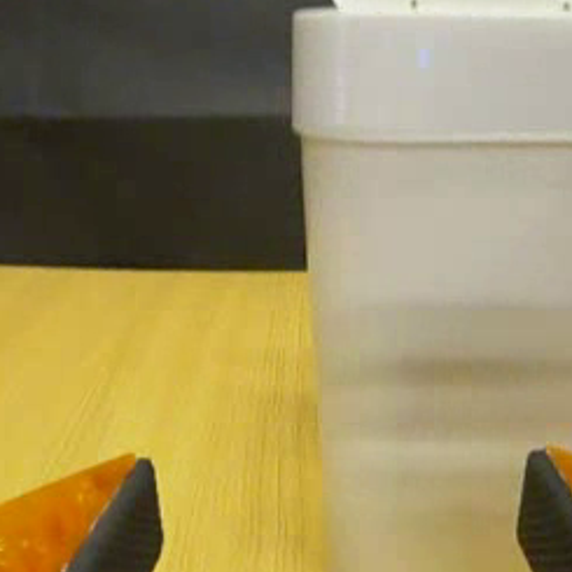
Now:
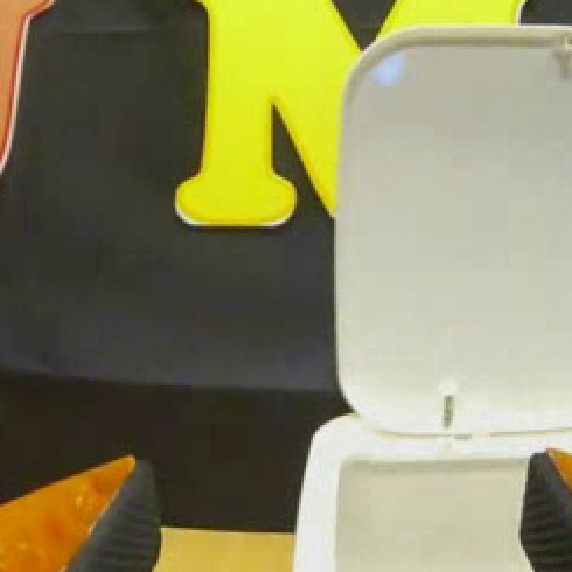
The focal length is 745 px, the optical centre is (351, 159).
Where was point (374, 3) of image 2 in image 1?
out of view
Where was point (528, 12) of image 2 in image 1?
out of view
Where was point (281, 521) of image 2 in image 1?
[279, 247]
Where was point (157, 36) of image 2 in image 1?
out of view
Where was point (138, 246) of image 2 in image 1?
out of view
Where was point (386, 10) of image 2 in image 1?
out of view
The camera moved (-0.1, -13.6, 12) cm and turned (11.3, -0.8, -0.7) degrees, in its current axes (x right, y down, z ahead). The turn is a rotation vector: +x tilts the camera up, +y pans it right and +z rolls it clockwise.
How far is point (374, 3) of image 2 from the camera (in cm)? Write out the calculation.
Same point in image 1: out of view, so can't triangulate
Estimated depth ≈ 74.4 cm
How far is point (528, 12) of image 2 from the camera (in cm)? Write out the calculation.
Same point in image 1: out of view, so can't triangulate
Estimated depth ≈ 74.8 cm
